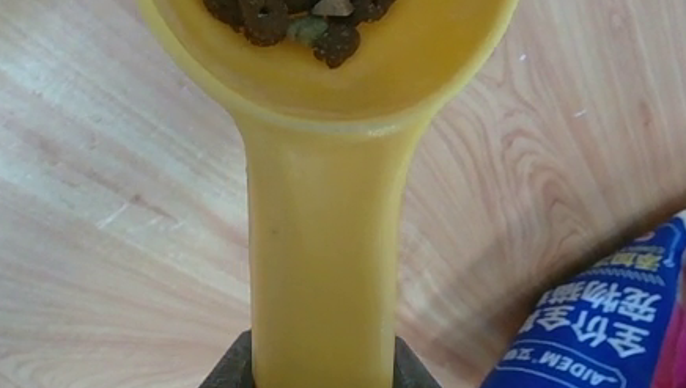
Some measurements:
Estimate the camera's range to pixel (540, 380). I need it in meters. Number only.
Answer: 0.362
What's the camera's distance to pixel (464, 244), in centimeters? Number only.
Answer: 36.1
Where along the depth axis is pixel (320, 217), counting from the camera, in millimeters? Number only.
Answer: 102
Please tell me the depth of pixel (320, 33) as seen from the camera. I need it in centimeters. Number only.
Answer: 11.0
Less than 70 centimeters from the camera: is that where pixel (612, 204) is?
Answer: Yes
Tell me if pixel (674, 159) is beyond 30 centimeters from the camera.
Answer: Yes
